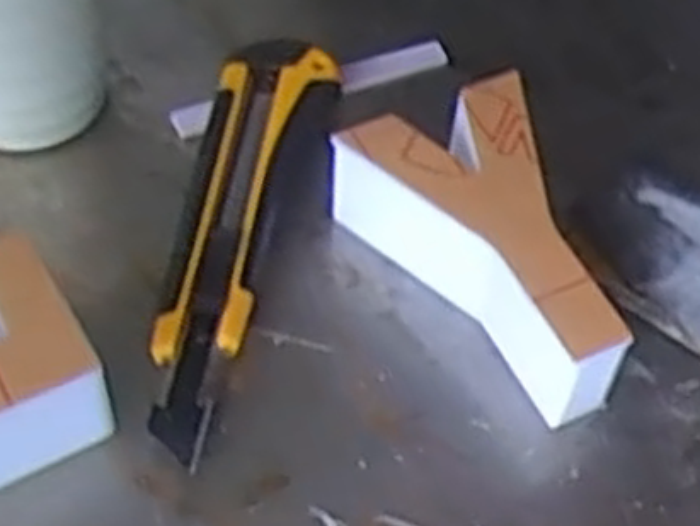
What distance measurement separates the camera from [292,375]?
1.387 feet

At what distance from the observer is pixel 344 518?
15.36 inches

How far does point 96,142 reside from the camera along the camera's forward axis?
0.47 metres

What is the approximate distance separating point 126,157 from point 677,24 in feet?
0.73

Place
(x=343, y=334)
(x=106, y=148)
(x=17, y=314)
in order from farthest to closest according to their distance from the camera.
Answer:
(x=106, y=148)
(x=343, y=334)
(x=17, y=314)

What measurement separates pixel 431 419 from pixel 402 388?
1.4 centimetres

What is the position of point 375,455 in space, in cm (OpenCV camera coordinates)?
(0.8, 6.0, 40.2)

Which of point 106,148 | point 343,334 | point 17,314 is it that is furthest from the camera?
point 106,148

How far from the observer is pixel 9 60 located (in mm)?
421

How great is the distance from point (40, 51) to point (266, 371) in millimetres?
128

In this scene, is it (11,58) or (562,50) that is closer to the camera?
(11,58)

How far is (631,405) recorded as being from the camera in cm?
41.4

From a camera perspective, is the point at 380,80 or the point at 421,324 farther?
the point at 380,80

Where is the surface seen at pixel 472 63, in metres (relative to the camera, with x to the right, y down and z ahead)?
(0.048, -0.079, 0.505)

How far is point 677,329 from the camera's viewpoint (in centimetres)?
42.8

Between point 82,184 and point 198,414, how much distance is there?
11.2 centimetres

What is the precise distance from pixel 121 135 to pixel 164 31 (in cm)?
5.9

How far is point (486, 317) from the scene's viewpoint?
1.445 feet

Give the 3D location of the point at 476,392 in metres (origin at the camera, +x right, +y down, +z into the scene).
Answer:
(0.041, 0.042, 0.420)

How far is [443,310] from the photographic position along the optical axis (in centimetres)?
43.7

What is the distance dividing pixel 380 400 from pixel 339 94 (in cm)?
13.1

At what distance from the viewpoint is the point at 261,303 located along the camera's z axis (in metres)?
0.43

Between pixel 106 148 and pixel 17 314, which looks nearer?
pixel 17 314
